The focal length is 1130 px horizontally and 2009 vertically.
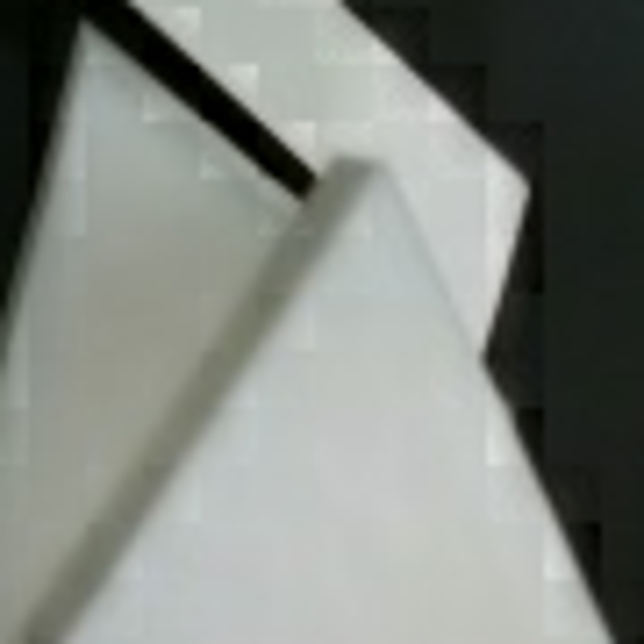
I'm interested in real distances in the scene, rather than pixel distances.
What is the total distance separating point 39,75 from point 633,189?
0.145 meters

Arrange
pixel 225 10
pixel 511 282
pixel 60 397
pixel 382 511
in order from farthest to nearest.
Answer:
pixel 511 282, pixel 225 10, pixel 60 397, pixel 382 511

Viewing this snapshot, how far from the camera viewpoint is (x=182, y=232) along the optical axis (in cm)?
13.0

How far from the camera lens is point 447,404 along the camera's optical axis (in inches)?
4.02

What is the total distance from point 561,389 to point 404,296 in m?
0.193

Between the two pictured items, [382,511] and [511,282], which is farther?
[511,282]

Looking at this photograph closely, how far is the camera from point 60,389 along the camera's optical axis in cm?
12.8

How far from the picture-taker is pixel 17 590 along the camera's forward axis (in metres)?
0.128

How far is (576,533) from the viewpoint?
0.955 feet

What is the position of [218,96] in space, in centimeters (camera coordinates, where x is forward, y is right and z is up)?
(24.3, -2.2, 2.8)

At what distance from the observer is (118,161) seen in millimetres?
127

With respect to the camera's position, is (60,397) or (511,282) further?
(511,282)

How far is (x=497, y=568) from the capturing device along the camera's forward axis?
103 mm

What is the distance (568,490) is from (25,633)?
0.622 feet

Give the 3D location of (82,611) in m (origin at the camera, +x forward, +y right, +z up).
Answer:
(0.100, -0.021, -0.015)

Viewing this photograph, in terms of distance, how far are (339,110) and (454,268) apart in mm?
32

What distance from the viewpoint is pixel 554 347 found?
0.936ft

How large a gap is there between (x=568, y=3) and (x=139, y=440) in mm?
177

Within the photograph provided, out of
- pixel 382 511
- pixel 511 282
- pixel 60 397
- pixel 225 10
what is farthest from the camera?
pixel 511 282

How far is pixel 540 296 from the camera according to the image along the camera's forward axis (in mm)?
284

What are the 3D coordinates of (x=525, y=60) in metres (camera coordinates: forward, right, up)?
(0.278, 0.049, 0.035)

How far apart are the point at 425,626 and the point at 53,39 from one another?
0.175 metres
